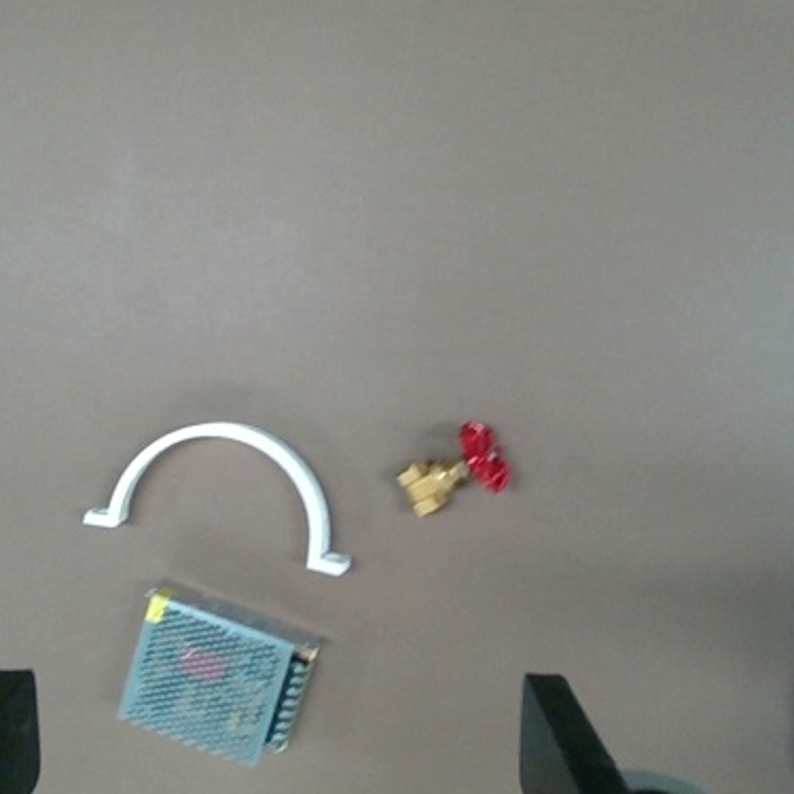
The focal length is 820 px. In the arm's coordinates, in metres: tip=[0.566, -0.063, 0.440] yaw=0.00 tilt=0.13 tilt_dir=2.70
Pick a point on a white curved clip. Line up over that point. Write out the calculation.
White curved clip: at (320, 560)
Spot straight below the gripper: (389, 472)
Gap right in the image ≈ -0.050 m
Gap up in the image ≈ -0.061 m
Image right, in the arm's axes = (cos(yaw), sin(yaw)) = (cos(0.00), sin(0.00)) = (1.000, 0.000)
Image up, in the arm's axes = (-sin(yaw), cos(yaw)) = (0.000, 1.000)
Move = gap right × image right + gap up × image up = -0.050 × (1.000, 0.000) + (-0.061) × (0.000, 1.000) = (-0.050, -0.061) m
New position = tip + move = (0.566, -0.063) + (-0.050, -0.061) = (0.516, -0.124) m
Length of the move = √((-0.050)² + (-0.061)²) = 0.079 m
Already lined up (within 0.02 m)? 0.079 ≥ 0.02, so no
